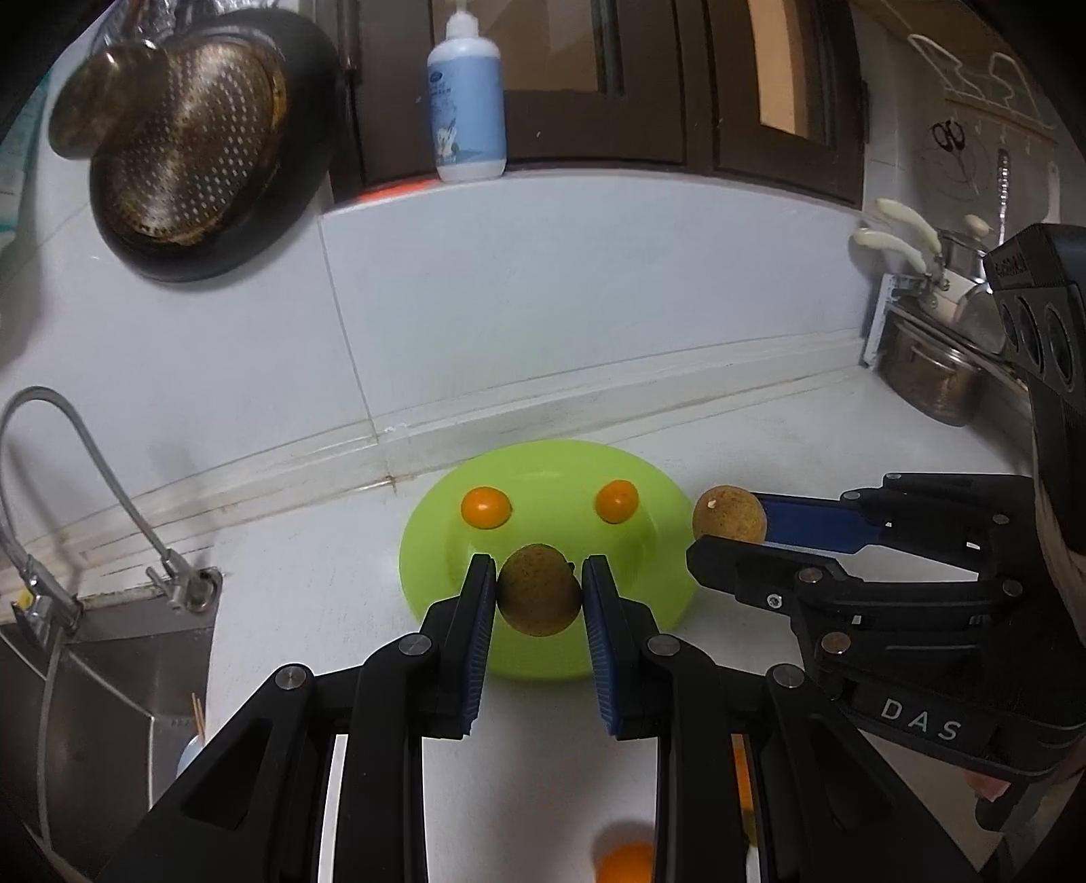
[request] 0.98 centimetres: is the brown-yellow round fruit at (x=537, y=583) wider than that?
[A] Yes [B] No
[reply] A
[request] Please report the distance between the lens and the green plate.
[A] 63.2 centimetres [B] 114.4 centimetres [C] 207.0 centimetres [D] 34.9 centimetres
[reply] D
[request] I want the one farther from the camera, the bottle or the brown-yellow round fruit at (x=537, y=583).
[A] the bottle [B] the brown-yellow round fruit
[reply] A
